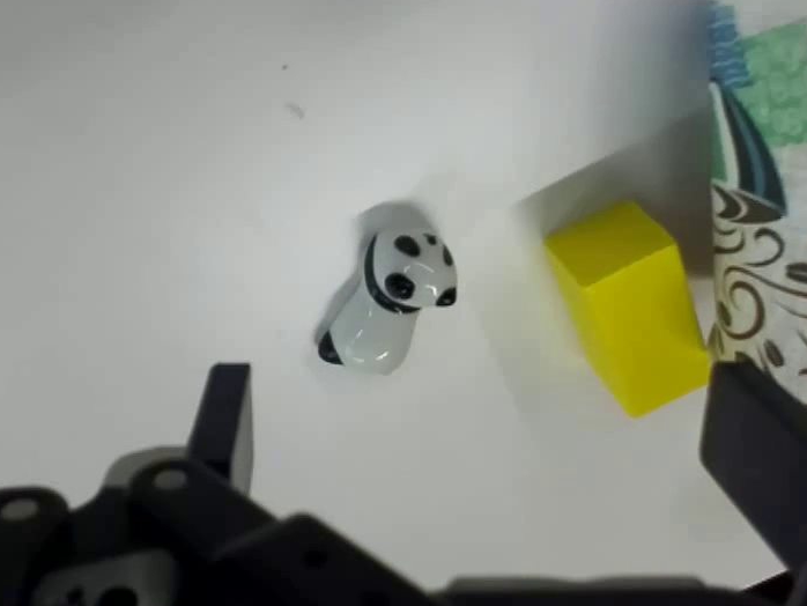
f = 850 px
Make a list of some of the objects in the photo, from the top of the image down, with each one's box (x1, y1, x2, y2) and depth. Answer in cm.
yellow block: [546, 201, 711, 417], 24.5 cm
panda figurine: [318, 230, 457, 375], 24.0 cm

